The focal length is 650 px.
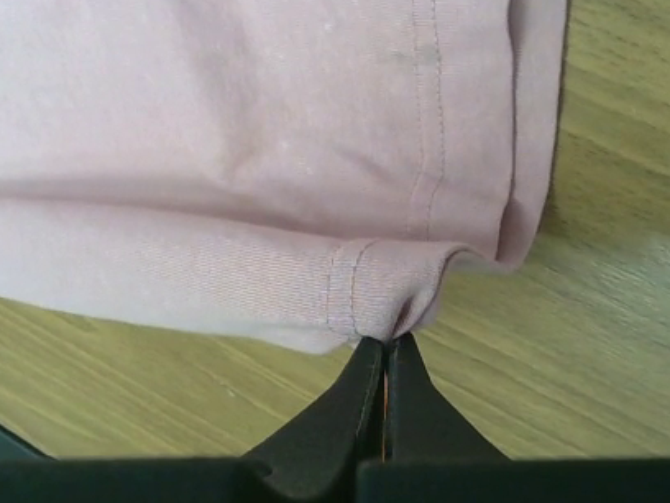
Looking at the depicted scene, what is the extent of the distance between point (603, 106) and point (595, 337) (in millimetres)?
67

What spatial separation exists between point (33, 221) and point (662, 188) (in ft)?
0.706

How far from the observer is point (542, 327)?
18.7cm

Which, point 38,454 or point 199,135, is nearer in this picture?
point 199,135

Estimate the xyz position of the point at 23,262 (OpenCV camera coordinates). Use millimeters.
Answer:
(-115, 4, 255)

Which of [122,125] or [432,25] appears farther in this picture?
[122,125]

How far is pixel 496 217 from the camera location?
173mm

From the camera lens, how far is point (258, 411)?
0.871 feet

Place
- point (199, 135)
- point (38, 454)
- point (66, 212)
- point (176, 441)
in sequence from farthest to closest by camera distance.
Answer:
point (38, 454), point (176, 441), point (66, 212), point (199, 135)

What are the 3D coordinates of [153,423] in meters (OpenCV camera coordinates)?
(-0.082, 0.078, 0.304)

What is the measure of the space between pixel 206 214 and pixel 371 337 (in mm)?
99

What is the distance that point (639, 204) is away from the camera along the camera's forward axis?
0.158 metres

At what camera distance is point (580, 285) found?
175 mm

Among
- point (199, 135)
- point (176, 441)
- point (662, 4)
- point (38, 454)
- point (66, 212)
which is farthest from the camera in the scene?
point (38, 454)

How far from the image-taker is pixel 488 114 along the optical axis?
0.166 metres

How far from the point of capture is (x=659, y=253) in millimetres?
161

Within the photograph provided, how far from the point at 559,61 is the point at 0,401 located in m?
0.336

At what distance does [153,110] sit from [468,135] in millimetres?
107

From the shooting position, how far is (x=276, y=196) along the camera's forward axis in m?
0.208

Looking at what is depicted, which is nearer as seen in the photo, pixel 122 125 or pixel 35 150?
pixel 122 125

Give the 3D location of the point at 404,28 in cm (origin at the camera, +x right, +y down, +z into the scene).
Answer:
(1.8, -5.8, 16.7)

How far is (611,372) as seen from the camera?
182mm

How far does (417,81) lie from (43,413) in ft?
0.908
